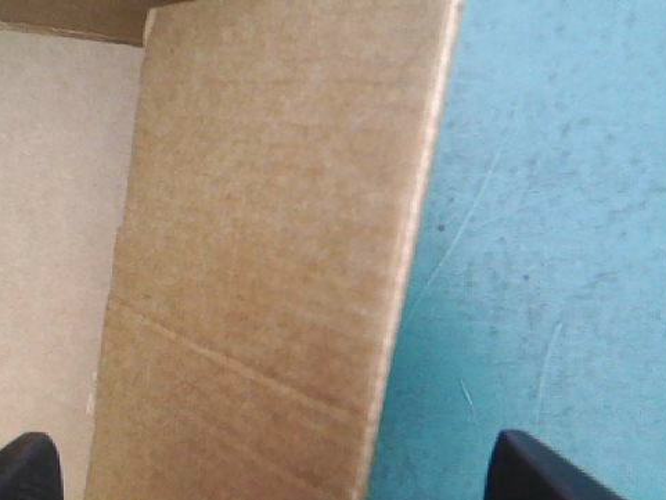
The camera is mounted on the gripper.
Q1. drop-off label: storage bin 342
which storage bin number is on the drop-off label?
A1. bin 342

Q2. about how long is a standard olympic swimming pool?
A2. an olympic pool is 50 metres long.

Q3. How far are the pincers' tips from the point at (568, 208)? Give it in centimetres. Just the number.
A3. 15.1

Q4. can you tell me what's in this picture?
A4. it's a close-up of part of an open brown cardboard box on a scuffed blue surface, with dark gripper tips at the bottom corners.

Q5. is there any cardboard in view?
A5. yes, there's a big piece of brown cardboard in view.

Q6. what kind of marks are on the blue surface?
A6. it has pale scratches and small dark specks on it.

